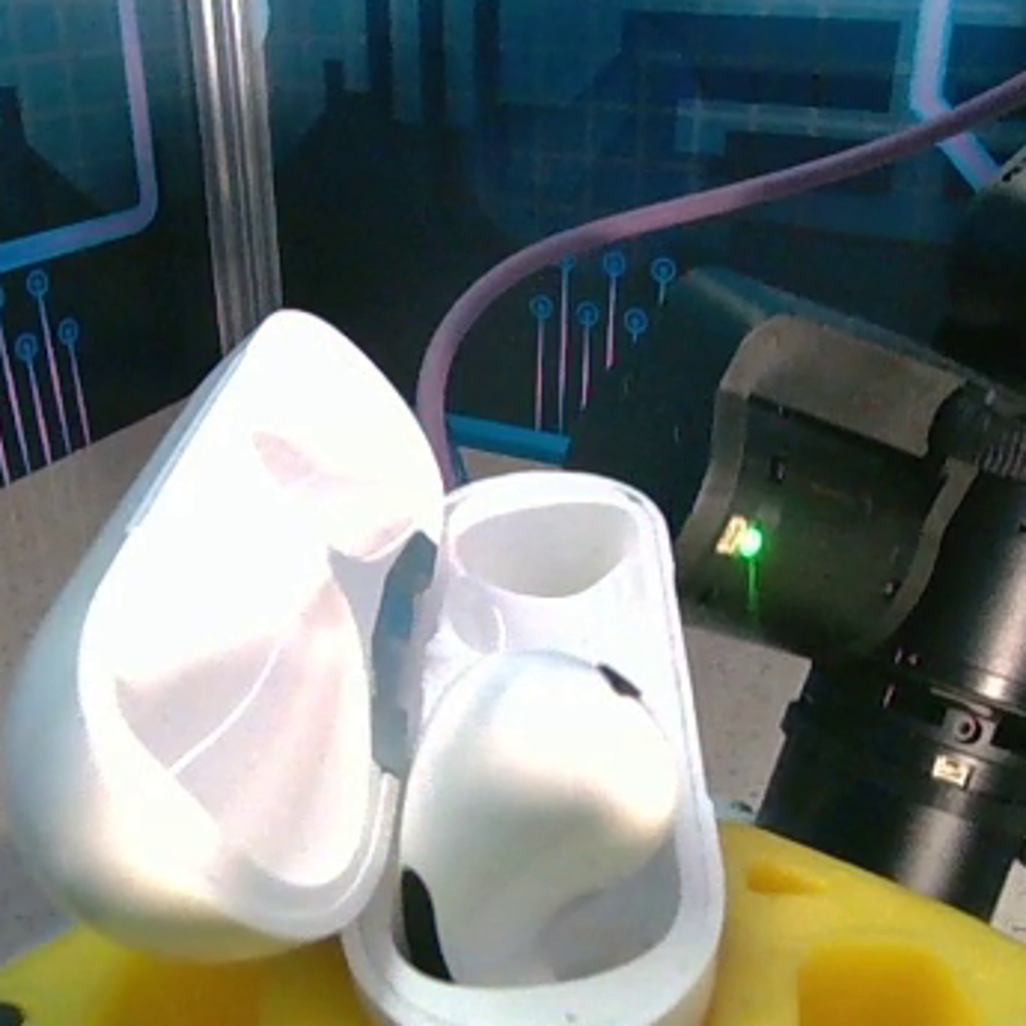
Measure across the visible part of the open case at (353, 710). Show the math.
Real span ≈ 4.3 cm
Endpoints: (99, 540), (715, 951)
Span in the image = √((715 − 99)² + (951 − 540)²) = 741 px
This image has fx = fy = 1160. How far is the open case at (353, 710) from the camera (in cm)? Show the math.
Depth = focal length × real span / span in the image = 1160 × 4.3 / 741 = 6.7 cm
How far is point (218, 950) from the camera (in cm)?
6.1
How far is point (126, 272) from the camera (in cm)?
84.0
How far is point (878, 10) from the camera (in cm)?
67.3
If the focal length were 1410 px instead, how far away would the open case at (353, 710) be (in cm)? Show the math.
Depth = focal length × real span / span in the image = 1410 × 4.3 / 741 = 8.2 cm
